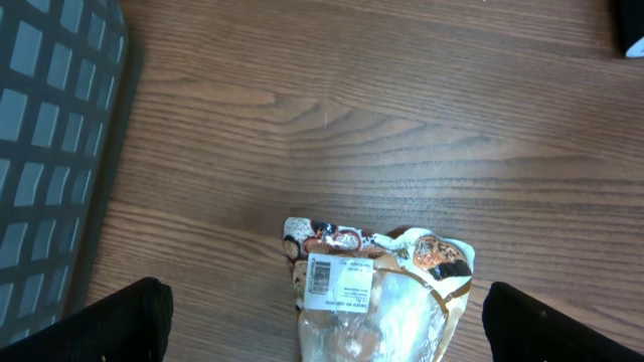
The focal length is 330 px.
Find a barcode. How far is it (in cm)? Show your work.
Pixel: (320, 265)
Opposite edges: (319, 292), (322, 261)
Size in the image = √((322 - 319)² + (292 - 261)²) = 31 px
Physical size ≈ 2.3 cm
Depth = focal length · physical size / size in the image = 330 · 2.3 / 31 = 24.5 cm
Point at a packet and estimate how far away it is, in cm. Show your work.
Pixel: (380, 286)
Opposite edges: (295, 290), (469, 290)
Size in the image = 469 - 295 = 174 px
Physical size ≈ 13.2 cm
Depth = focal length · physical size / size in the image = 330 · 13.2 / 174 = 25.0 cm
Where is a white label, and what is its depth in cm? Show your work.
Pixel: (338, 275)
Opposite edges: (307, 280), (371, 287)
Size in the image = √((371 - 307)² + (287 - 280)²) = 64 px
Physical size ≈ 4.8 cm
Depth = focal length · physical size / size in the image = 330 · 4.8 / 64 = 24.8 cm
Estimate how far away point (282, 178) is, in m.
0.282
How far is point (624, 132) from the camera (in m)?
0.272
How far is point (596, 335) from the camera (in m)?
0.064
